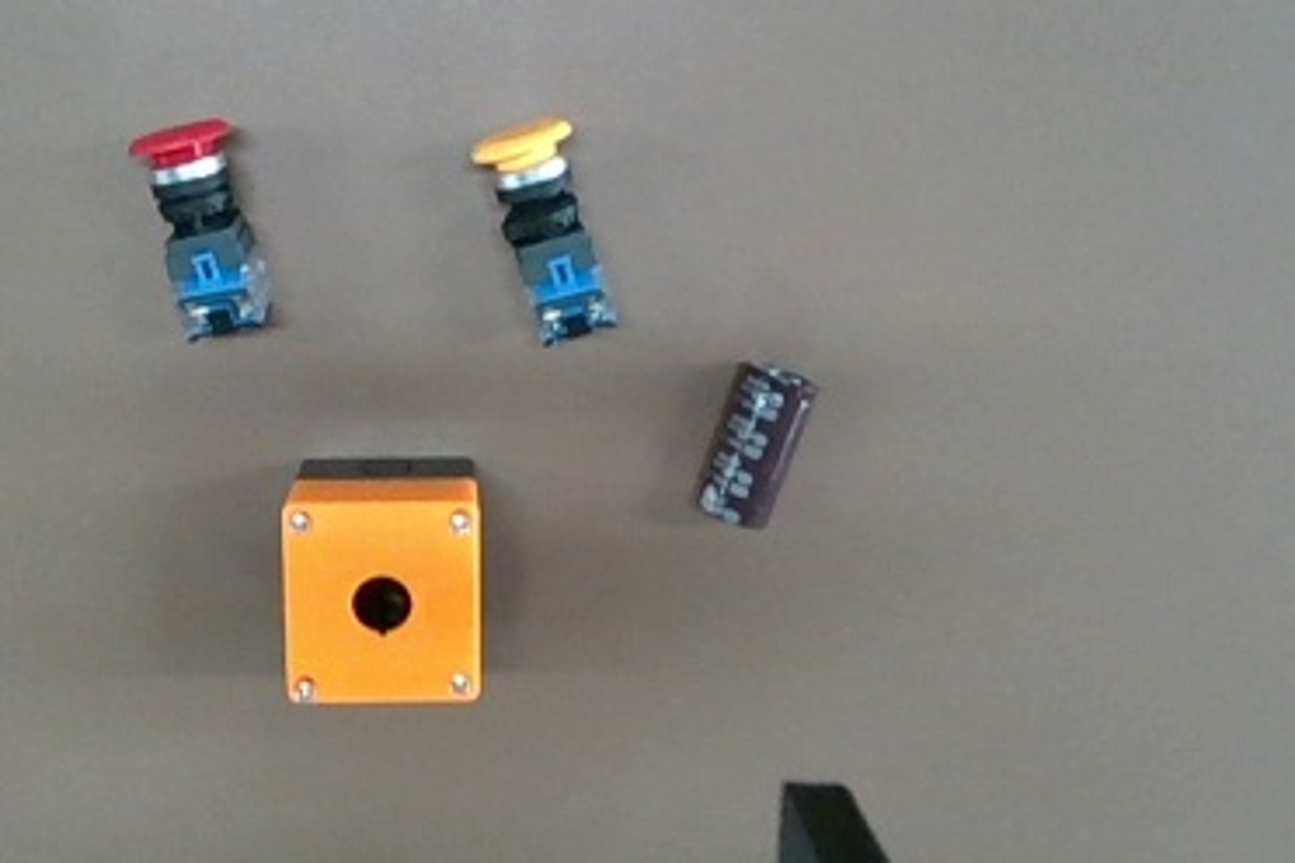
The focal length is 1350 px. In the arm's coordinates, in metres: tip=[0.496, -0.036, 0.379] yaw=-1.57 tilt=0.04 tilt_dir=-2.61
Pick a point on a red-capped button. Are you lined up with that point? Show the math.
Red-capped button: pixel (186, 144)
Going straight down, the gripper lands at: (431, 334)
Error right in the image ≈ -0.088 m
Error up in the image ≈ 0.077 m
Image right, in the arm's axes = (cos(yaw), sin(yaw)) = (cos(-1.57), sin(-1.57)) = (0.001, -1.000)
Image up, in the arm's axes = (-sin(yaw), cos(yaw)) = (1.000, 0.001)
Move = error right · image right + error up · image up = -0.088 · (0.001, -1.000) + 0.077 · (1.000, 0.001) = (0.077, 0.088) m
Goal = tip + move = (0.496, -0.036) + (0.077, 0.088) = (0.573, 0.052) m
Distance to move = √(0.077² + 0.088²) = 0.117 m
Lined up (within 0.02 m)? 0.117 ≥ 0.02, so no
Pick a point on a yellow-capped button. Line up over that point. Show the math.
Yellow-capped button: pixel (513, 147)
Going straight down, the gripper lands at: (431, 334)
Error right in the image ≈ 0.032 m
Error up in the image ≈ 0.074 m
Image right, in the arm's axes = (cos(yaw), sin(yaw)) = (cos(-1.57), sin(-1.57)) = (0.001, -1.000)
Image up, in the arm's axes = (-sin(yaw), cos(yaw)) = (1.000, 0.001)
Move = error right · image right + error up · image up = 0.032 · (0.001, -1.000) + 0.074 · (1.000, 0.001) = (0.074, -0.032) m
Goal = tip + move = (0.496, -0.036) + (0.074, -0.032) = (0.570, -0.068) m
Distance to move = √(0.074² + (-0.032)²) = 0.081 m
Lined up already (within 0.02 m)? 0.081 ≥ 0.02, so no
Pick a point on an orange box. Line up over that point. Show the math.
Orange box: pixel (381, 530)
Going straight down, the gripper lands at: (431, 334)
Error right in the image ≈ -0.019 m
Error up in the image ≈ -0.064 m
Image right, in the arm's axes = (cos(yaw), sin(yaw)) = (cos(-1.57), sin(-1.57)) = (0.001, -1.000)
Image up, in the arm's axes = (-sin(yaw), cos(yaw)) = (1.000, 0.001)
Move = error right · image right + error up · image up = -0.019 · (0.001, -1.000) + (-0.064) · (1.000, 0.001) = (-0.064, 0.019) m
Goal = tip + move = (0.496, -0.036) + (-0.064, 0.019) = (0.432, -0.017) m
Distance to move = √((-0.064)² + 0.019²) = 0.067 m
Lined up already (within 0.02 m)? 0.067 ≥ 0.02, so no
